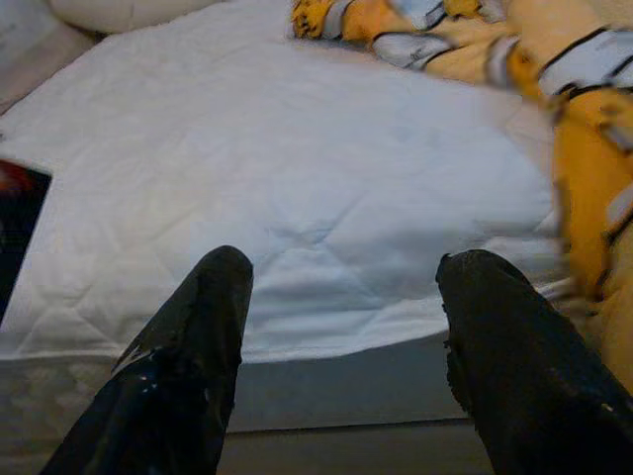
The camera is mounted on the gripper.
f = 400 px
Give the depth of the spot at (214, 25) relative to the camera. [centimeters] 103.7
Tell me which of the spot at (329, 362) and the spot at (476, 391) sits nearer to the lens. spot at (476, 391)
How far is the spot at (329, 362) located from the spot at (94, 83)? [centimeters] 90.8
